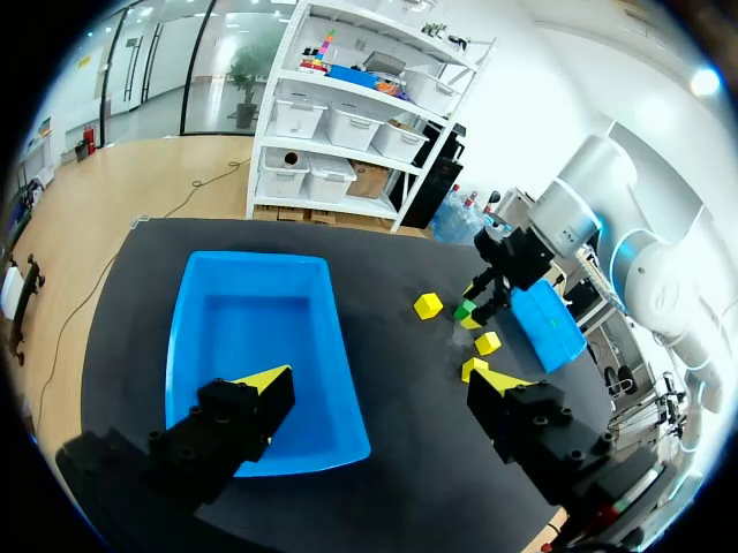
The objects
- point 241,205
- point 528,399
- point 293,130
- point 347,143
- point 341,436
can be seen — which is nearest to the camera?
point 528,399

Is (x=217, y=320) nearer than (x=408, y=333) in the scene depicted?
Yes

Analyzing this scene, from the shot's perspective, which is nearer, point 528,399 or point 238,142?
point 528,399

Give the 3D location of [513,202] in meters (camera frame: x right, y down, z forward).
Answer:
(1.708, -1.020, 2.660)

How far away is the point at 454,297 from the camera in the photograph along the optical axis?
0.463 m

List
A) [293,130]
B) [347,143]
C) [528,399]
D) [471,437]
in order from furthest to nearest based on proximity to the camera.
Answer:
[347,143]
[293,130]
[471,437]
[528,399]

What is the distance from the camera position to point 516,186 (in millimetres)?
2492

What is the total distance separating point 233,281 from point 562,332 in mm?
737

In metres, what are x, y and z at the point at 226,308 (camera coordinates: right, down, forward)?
(-0.195, 0.034, 0.262)

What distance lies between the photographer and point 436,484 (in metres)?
0.213

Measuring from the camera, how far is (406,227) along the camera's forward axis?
200.5cm

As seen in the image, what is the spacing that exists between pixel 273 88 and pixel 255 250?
44.41 inches

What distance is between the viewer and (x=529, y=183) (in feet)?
8.185

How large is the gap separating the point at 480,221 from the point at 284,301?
1806 millimetres

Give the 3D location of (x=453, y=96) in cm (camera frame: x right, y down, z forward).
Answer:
(46.3, -117.3, 115.2)

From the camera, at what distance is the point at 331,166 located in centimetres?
141.9

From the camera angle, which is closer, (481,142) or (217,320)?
(217,320)

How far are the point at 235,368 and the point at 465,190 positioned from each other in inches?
105.42

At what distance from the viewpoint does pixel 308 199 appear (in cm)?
148.3

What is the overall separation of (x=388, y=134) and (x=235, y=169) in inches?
52.07

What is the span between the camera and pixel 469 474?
0.233 meters

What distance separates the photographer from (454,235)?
1.900 meters

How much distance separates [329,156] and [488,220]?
134.4 cm
